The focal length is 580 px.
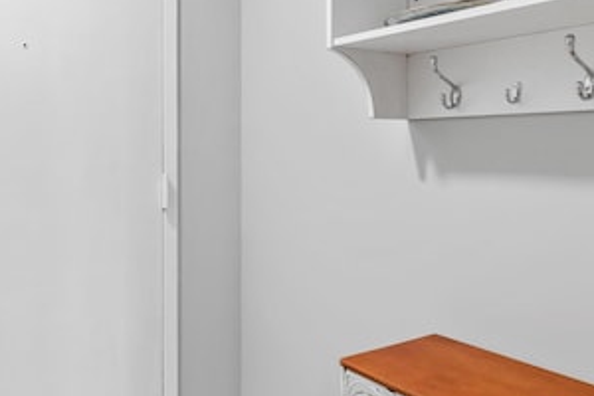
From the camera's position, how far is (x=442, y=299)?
5.02 feet

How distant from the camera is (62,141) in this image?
1.66m

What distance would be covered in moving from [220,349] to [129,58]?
1.07m

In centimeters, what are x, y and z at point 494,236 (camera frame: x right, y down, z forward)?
(42, 8, 142)

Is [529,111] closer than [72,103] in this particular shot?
Yes

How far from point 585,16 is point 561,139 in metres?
0.25

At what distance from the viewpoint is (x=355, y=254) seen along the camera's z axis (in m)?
1.74

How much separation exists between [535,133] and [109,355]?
1.35m

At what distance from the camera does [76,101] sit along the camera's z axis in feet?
5.51

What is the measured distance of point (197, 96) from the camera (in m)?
1.97

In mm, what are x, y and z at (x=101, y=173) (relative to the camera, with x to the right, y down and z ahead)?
(-618, -77, 1756)

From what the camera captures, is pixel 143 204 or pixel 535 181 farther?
pixel 143 204

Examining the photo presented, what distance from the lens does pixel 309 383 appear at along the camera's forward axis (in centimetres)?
190

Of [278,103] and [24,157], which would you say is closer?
[24,157]

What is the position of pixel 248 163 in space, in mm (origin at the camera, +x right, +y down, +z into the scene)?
(-184, -126, 2081)

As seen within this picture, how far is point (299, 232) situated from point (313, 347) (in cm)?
35

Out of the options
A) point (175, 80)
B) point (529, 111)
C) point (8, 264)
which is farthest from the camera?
point (175, 80)

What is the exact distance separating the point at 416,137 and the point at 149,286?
3.15 ft

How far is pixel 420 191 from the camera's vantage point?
1.56 metres

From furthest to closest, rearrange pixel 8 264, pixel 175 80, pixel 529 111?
pixel 175 80 > pixel 8 264 > pixel 529 111

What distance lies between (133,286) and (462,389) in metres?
1.06

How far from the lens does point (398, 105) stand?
59.1 inches

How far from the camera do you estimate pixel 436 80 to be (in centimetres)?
146
